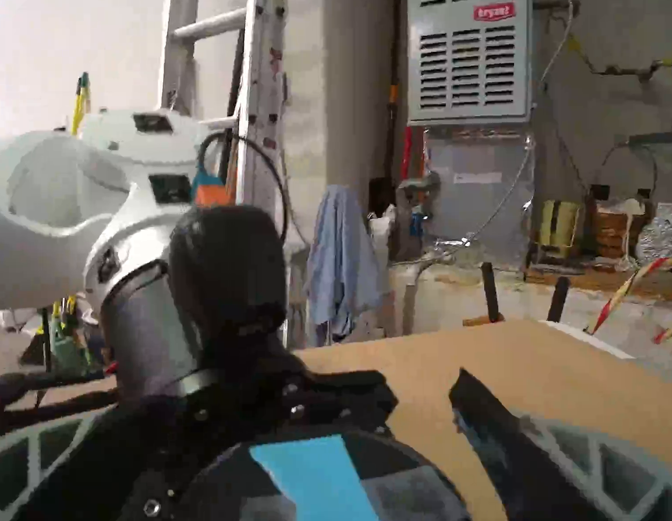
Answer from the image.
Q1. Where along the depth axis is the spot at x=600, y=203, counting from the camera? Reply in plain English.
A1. I'd say 1.45 m.

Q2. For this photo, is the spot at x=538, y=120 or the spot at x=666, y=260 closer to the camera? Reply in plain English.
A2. The spot at x=666, y=260 is nearer.

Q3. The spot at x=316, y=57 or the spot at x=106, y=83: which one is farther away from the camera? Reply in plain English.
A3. The spot at x=106, y=83, by depth.

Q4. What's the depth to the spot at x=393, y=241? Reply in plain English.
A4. Somewhere near 1.56 m.

